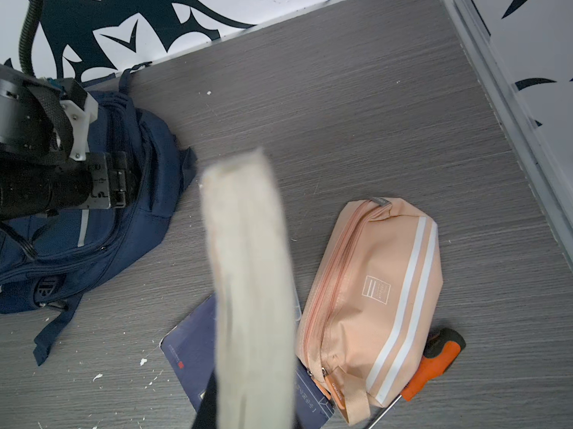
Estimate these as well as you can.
Operator: For this image, is the spot at <162, 409> less than 20 centimetres away from the camera?
Robot: No
Operator: distance from camera to the spot at <141, 42>? [centimetres] No need to be exact. Say it as you would aloud.
Robot: Forty-eight centimetres
Operator: Which lies at the greater depth: the spot at <174, 72> or the spot at <519, 328>?
Robot: The spot at <174, 72>
Operator: Is the spot at <229, 339> less than 6.9 centimetres away from where the picture was taken?
Robot: No
